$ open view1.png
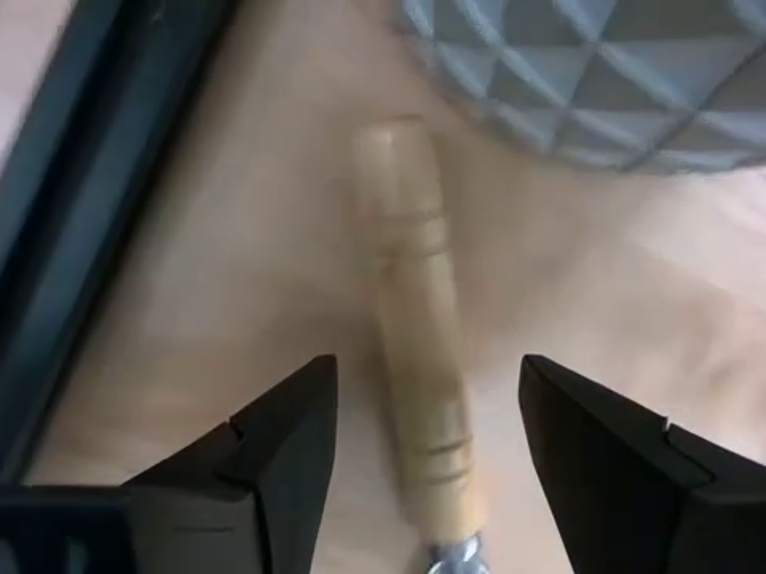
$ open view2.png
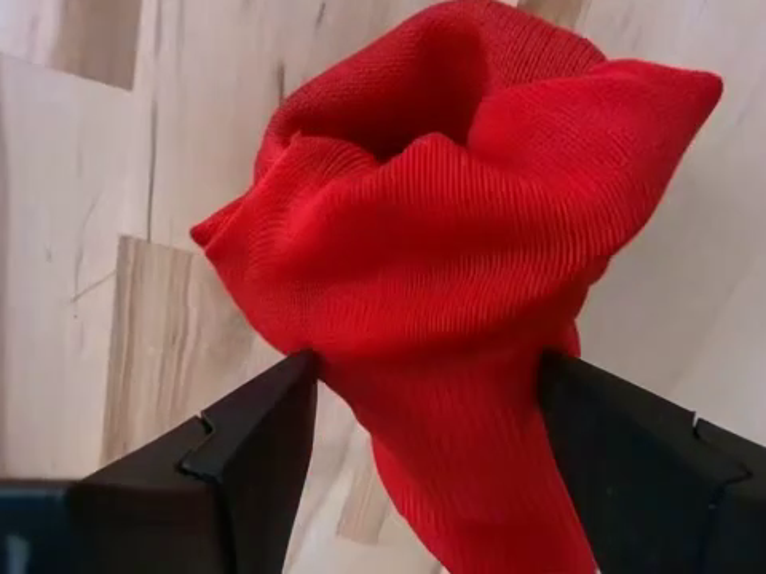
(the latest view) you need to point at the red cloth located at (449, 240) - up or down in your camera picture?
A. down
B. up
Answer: B. up
